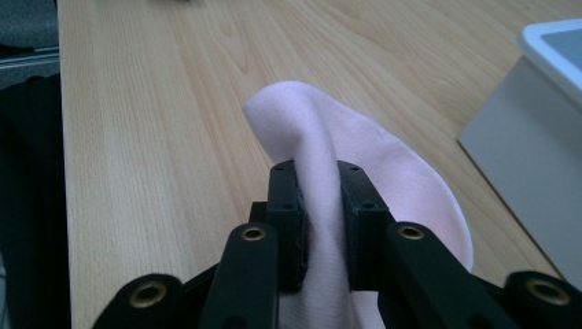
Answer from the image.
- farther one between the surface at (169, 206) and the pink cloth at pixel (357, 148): the surface at (169, 206)
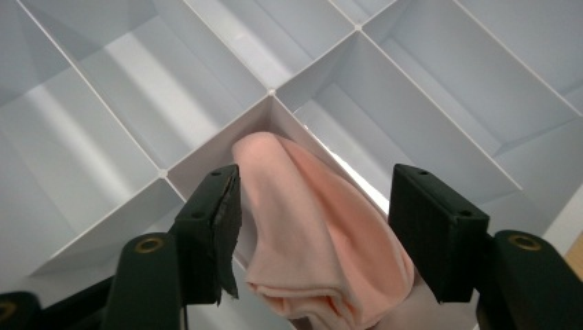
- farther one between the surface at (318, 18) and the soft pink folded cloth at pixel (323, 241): the surface at (318, 18)
